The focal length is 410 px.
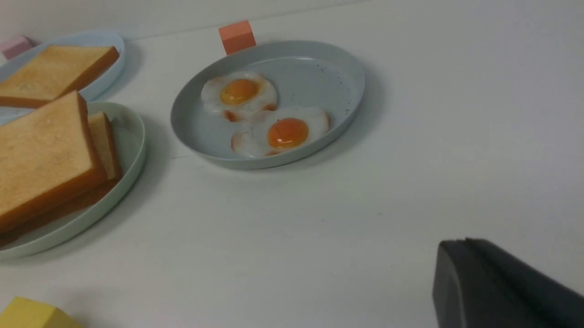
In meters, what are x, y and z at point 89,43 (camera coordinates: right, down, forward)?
(-0.288, -0.174, 0.566)

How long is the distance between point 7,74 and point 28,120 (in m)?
0.24

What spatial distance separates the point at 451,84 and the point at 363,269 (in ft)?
0.69

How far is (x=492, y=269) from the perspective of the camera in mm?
93

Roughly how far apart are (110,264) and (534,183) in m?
0.31

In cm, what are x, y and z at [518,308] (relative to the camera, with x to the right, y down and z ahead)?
(4.3, 2.7, 8.3)

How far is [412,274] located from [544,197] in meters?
0.11

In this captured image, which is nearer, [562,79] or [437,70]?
[562,79]

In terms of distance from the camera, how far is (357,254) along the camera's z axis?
0.28 meters

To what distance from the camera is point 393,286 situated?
25.6 cm

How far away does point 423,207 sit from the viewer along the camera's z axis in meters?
0.29

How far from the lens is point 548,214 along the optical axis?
27.1 cm

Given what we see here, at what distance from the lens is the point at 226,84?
0.44m

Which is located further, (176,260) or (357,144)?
(357,144)

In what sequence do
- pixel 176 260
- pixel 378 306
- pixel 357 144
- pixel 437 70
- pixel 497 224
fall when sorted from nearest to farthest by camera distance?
pixel 378 306
pixel 497 224
pixel 176 260
pixel 357 144
pixel 437 70

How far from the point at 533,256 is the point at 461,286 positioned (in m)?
0.20

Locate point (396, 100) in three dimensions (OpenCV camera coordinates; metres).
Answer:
(0.088, -0.066, 0.383)

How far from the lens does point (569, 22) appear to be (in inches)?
16.56

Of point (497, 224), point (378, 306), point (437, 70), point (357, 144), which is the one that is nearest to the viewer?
point (378, 306)

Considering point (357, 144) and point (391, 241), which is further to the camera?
point (357, 144)

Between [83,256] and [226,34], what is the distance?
0.902ft

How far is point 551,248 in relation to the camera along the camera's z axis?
0.833ft

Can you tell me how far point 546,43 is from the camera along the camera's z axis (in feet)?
1.32
